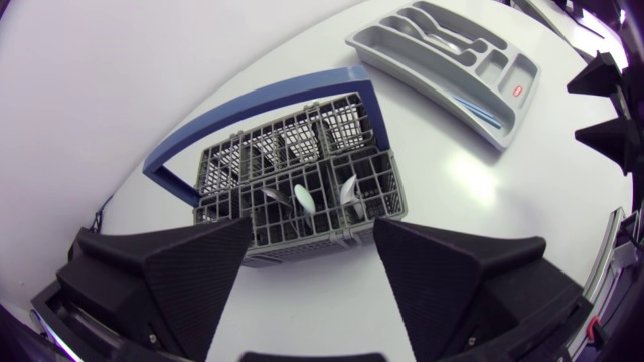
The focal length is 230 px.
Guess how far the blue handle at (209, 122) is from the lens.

14.4 centimeters

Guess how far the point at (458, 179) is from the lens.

27.6 centimeters

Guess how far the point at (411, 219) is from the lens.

27.5 centimeters

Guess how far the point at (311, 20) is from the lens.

58.4 centimeters

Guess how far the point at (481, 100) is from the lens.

30.4 centimeters

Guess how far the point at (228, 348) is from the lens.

25.1 centimeters

